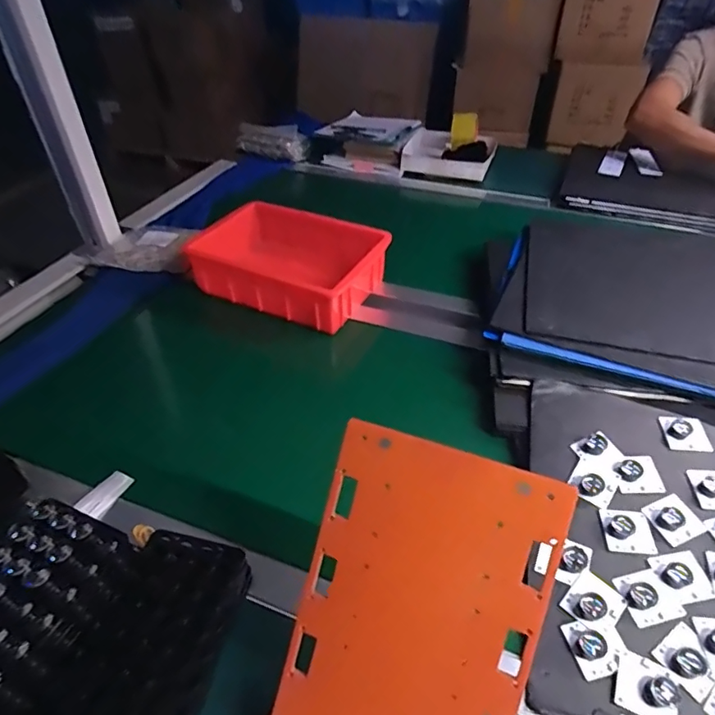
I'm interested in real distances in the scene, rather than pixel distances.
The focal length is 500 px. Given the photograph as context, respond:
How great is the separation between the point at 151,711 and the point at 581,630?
36.3 cm

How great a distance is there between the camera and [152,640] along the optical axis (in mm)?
421

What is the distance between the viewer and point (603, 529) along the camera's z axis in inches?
20.35

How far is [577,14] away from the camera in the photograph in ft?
5.925

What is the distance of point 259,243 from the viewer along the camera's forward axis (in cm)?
85.9

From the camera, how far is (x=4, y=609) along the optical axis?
399mm

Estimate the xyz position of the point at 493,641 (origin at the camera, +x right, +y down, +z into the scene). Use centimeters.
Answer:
(9.0, 18.9, 33.4)

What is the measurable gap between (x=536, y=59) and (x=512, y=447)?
2.174 meters

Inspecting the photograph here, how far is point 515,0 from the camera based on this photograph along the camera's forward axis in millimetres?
1977

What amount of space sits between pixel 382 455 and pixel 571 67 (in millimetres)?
2118

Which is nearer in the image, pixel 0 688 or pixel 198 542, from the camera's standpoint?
pixel 0 688

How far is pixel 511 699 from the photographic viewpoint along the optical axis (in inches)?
12.96

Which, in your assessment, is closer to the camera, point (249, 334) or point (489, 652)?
point (489, 652)

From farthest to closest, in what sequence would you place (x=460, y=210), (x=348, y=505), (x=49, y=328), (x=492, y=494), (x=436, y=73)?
(x=436, y=73)
(x=460, y=210)
(x=49, y=328)
(x=348, y=505)
(x=492, y=494)

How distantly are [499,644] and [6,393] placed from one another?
705mm

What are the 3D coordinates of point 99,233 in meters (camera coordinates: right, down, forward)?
(-0.477, -0.230, 0.930)

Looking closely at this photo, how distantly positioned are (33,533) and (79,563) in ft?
0.176

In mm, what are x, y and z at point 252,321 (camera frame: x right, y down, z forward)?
(-182, -62, 877)

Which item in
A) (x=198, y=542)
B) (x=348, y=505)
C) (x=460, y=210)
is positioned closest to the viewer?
(x=348, y=505)

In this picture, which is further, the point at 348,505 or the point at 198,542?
the point at 198,542

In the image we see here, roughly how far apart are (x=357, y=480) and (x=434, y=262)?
0.960 m

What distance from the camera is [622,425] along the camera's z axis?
0.597 metres

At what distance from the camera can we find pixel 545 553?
50.2cm
